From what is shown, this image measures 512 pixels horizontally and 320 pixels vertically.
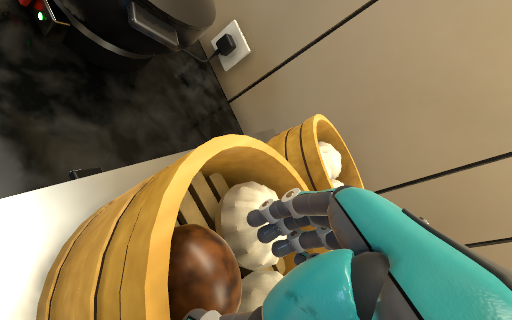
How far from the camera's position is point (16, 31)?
0.295m

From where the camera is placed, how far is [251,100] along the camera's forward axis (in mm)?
589

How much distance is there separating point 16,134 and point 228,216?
26.9cm

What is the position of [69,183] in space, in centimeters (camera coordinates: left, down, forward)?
(13.3, 1.7, 17.0)

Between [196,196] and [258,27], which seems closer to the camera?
[196,196]

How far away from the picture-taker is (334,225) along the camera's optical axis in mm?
70

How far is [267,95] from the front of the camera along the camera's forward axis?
566mm

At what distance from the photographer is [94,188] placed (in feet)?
0.594

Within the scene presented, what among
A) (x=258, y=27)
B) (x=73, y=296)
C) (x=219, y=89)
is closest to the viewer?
(x=73, y=296)

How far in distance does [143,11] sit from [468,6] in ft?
1.570

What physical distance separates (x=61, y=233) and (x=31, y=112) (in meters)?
0.206

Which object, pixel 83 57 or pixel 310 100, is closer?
pixel 83 57

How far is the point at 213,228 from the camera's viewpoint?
170 millimetres

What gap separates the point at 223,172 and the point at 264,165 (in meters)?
0.034

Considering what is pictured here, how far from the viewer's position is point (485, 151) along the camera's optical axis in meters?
0.402

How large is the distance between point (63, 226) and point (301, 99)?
18.59 inches

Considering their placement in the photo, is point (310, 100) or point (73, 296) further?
point (310, 100)

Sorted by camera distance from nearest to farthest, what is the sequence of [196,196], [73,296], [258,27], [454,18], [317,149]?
[73,296]
[196,196]
[317,149]
[454,18]
[258,27]

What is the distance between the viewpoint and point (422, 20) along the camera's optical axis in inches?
15.89

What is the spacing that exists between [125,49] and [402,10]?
1.503 feet

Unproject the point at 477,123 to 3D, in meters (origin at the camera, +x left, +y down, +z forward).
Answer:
(-0.372, -0.061, 0.399)

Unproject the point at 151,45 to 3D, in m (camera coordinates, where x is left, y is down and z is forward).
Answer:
(0.141, -0.154, 0.320)

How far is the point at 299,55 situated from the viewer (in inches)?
20.13
